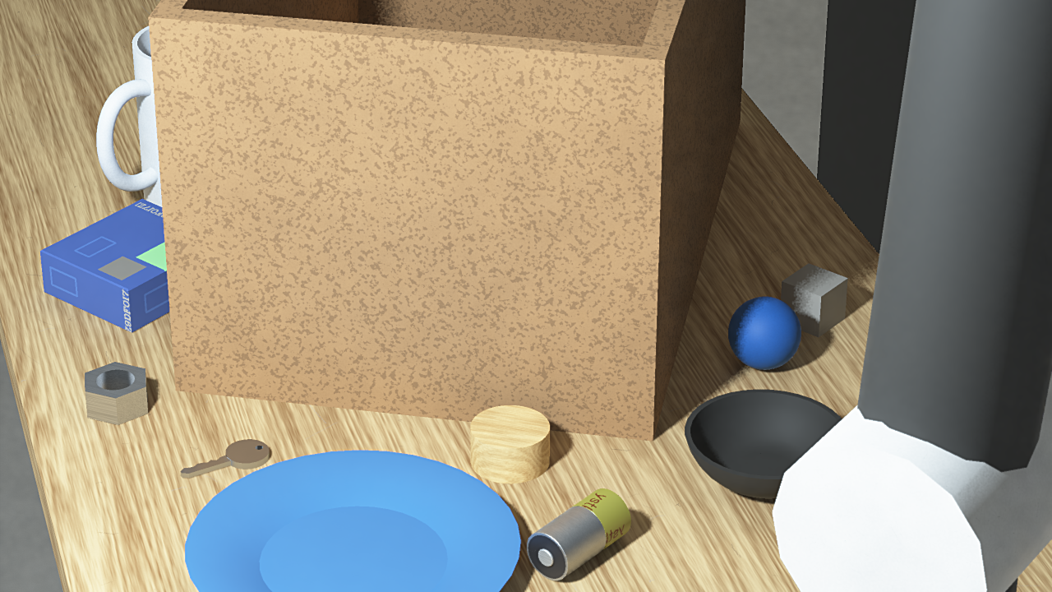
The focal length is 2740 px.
the cube at (816,298) ↔ the key at (233,457) distance (m): 0.3
range to the cylinder at (509,444) (m): 1.4
distance from camera to the cube at (816,298) (m): 1.5
the bowl at (755,437) camera range (m): 1.4
distance camera to the key at (233,457) (m): 1.4
the surface at (195,498) camera range (m): 1.4
the surface at (927,511) depth (m): 1.0
